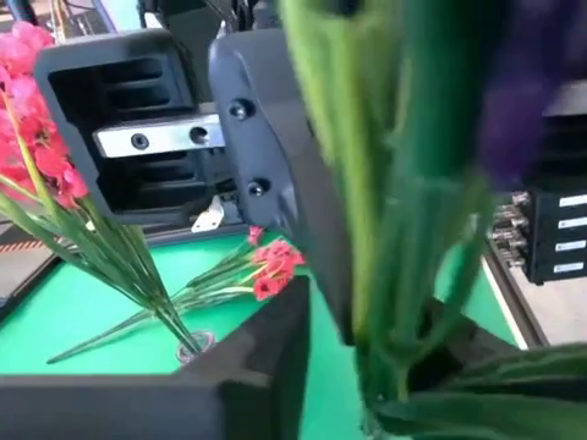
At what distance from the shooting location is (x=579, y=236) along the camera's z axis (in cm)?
58.9

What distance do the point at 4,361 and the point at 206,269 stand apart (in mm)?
289

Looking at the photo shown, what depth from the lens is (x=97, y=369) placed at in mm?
484

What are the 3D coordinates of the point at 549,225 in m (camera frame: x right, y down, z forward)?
(0.394, 0.008, 0.587)

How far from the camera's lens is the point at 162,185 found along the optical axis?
0.147 meters

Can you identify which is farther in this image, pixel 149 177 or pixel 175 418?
pixel 149 177

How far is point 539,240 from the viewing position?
0.603 metres

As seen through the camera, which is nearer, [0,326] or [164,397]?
[164,397]

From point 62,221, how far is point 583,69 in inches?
9.76

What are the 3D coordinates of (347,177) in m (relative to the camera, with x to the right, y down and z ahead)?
(0.009, -0.007, 0.063)

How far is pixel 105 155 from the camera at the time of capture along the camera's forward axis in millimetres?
134

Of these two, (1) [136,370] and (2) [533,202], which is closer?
(1) [136,370]

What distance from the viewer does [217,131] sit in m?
0.124

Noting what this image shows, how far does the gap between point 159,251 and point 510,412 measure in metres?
0.696

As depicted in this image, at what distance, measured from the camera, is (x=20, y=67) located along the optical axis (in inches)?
7.19

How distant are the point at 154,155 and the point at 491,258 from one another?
446 millimetres

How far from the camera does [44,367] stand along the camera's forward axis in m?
0.511
